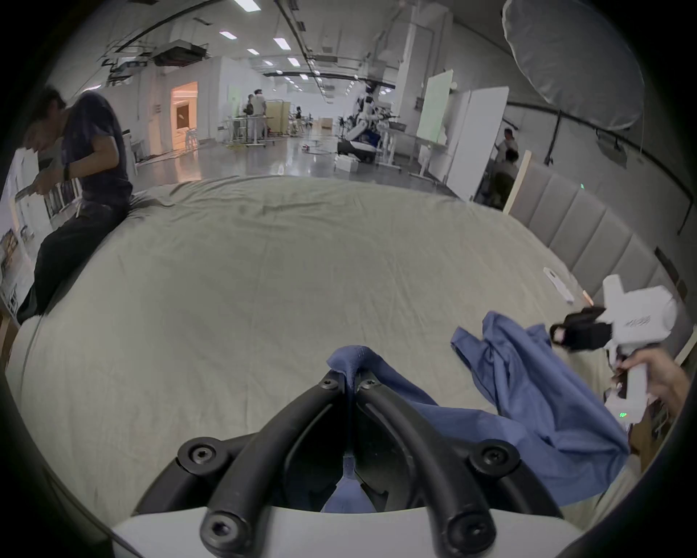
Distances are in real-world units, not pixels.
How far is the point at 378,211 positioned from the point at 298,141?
17.760ft

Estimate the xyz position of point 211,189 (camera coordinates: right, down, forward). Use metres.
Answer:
(-0.452, -0.300, 0.544)

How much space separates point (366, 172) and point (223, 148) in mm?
3853

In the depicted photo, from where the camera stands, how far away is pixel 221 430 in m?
0.14

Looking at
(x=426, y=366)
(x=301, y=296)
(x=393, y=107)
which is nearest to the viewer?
(x=426, y=366)

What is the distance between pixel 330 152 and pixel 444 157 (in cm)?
222.1

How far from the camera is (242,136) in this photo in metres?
4.22

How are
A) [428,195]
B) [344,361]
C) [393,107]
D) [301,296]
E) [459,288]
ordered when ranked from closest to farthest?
[344,361]
[301,296]
[459,288]
[428,195]
[393,107]

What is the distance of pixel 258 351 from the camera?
20.9 centimetres

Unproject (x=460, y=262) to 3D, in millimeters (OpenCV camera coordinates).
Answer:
(246, -38, 415)

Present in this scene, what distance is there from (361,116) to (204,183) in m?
3.51

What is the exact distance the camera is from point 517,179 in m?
0.77

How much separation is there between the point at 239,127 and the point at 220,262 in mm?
6307

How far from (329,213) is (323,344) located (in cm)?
35.1

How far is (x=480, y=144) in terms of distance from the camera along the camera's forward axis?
198.3cm

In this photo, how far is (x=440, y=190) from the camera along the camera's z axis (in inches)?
116.07

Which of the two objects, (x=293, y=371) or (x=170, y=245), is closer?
(x=293, y=371)

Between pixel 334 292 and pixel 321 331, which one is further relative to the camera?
pixel 334 292

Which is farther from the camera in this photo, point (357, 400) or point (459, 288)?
point (459, 288)

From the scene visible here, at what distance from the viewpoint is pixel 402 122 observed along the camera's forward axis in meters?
4.03

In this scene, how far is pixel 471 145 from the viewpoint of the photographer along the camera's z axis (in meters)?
2.20

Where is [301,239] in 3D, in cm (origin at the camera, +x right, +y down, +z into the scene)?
(-8.9, -7.6, 38.3)

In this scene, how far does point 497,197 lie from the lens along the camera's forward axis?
9.198 feet
